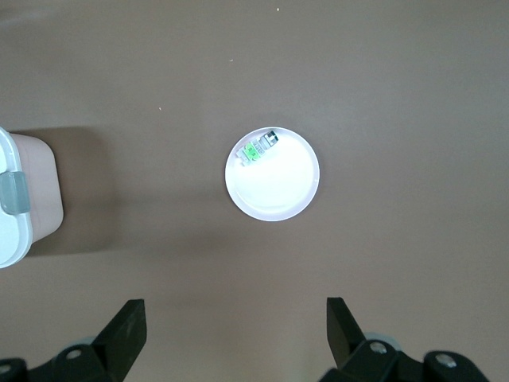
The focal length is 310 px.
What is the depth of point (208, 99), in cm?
60.2
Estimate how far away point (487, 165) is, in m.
0.62
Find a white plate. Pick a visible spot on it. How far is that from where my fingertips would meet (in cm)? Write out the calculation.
Where the fingertips would meet: pixel (235, 304), depth ≈ 16.4 cm
White plate: pixel (273, 189), depth ≈ 62.3 cm
Forward = object depth − fingertip depth = 62.3 − 16.4 = 45.9 cm
Right of the fingertips ≈ 4.5 cm
Down from the fingertips ≈ -6.6 cm
Straight-line distance = √(forward² + right² + down²) = √(45.9² + 4.5² + (-6.6)²) = 46.6 cm
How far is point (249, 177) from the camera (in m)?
0.62
